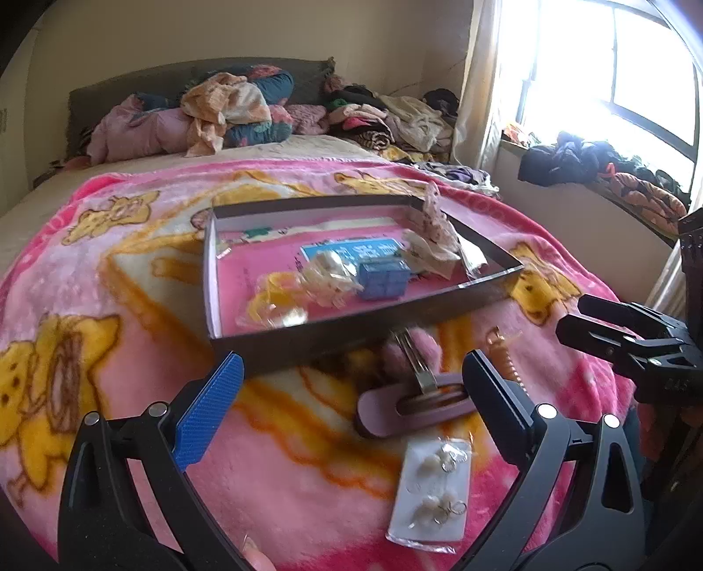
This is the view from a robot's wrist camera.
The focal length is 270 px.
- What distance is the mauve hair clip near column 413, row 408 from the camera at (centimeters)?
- Around 14.7 centimeters
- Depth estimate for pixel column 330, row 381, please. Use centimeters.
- Around 16.8 centimeters
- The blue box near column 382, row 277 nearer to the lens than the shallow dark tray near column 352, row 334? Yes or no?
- No
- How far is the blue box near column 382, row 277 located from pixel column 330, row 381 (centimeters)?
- Around 9.7 centimeters
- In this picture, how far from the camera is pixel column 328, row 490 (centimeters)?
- Around 11.1 centimeters
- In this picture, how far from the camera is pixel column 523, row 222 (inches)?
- Around 18.6 inches
